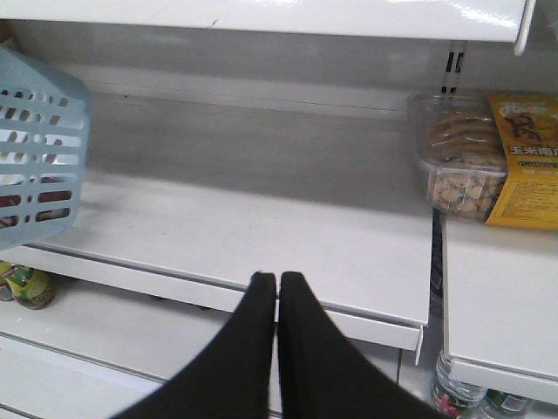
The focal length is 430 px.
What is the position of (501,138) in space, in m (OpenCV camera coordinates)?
(0.222, -0.058, 0.438)

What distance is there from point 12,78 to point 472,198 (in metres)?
0.476

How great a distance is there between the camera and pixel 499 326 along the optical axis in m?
0.382

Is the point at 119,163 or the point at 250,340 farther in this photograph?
the point at 119,163

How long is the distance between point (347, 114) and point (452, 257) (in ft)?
1.000

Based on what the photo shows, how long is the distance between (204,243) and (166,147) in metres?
0.220

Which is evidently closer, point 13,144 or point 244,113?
point 13,144

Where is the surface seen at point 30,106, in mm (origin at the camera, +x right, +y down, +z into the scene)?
(-249, -88, 428)

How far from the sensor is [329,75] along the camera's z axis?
0.637 meters

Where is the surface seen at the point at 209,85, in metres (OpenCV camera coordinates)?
(-0.120, -0.184, 0.714)

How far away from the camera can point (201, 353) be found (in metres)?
0.078

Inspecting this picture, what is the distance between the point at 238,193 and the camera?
0.548 m

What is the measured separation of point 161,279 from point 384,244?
0.792 ft

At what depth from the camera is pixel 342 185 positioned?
0.545 metres

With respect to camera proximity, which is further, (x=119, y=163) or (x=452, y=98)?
(x=119, y=163)

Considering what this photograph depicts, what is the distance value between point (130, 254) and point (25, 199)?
0.384 ft

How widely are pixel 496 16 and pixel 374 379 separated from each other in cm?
19.4

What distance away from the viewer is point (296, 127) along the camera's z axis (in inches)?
25.95

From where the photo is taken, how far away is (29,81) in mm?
428

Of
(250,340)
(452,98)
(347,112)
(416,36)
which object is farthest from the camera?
(347,112)

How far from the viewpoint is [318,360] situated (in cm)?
7.5

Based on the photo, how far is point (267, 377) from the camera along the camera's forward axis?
78 millimetres

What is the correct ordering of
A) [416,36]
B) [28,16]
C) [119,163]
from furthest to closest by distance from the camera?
[119,163] > [28,16] > [416,36]
